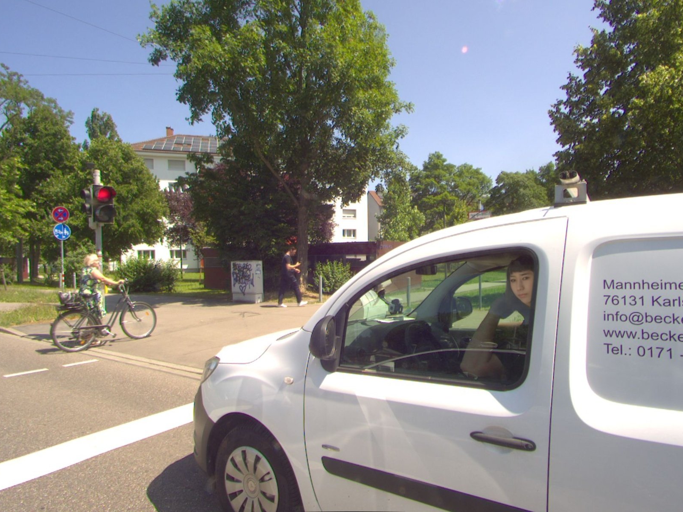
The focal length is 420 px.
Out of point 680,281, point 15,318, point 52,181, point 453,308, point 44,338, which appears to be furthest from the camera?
point 52,181

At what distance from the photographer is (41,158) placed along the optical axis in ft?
109

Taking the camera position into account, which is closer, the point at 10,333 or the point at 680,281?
the point at 680,281

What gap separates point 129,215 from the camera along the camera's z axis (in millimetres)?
29194

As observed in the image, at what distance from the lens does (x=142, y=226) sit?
29851 millimetres

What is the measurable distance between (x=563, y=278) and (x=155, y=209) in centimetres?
3157

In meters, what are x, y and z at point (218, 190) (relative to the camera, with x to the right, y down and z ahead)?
(-4.75, -2.41, 16.33)

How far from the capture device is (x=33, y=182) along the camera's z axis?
33517 mm

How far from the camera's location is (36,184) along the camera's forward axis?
33.3m

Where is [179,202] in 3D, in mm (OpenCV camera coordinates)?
(-14032, -4470, 36883)

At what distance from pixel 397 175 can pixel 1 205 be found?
17.5 metres

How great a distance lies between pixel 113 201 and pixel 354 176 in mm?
8231

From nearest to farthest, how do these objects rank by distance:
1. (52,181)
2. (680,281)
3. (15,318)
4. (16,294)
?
(680,281), (15,318), (16,294), (52,181)

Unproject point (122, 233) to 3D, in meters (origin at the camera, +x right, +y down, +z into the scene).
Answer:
(-15.07, -1.51, 29.28)

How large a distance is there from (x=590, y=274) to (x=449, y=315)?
74.4 inches

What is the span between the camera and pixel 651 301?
1.39 m

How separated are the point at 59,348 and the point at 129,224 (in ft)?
76.5

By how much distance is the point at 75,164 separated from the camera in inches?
1364

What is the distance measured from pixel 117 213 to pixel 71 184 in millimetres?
28779

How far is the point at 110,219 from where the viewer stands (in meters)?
8.71

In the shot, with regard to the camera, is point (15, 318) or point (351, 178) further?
point (351, 178)

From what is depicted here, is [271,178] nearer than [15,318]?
No

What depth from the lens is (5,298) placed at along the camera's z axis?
16752 mm
